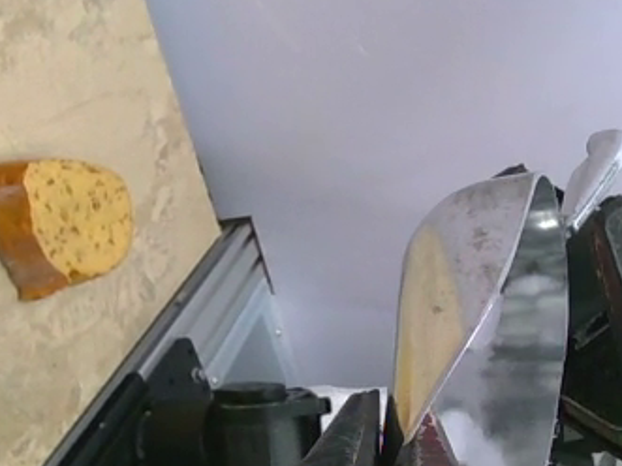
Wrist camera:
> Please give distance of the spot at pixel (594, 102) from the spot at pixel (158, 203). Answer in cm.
40.7 cm
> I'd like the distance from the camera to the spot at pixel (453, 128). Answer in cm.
71.3 cm
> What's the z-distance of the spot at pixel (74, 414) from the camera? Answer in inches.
20.8 in
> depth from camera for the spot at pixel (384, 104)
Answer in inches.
28.3 in
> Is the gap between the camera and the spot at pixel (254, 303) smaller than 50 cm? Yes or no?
no
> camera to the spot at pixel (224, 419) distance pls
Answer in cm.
52.9 cm
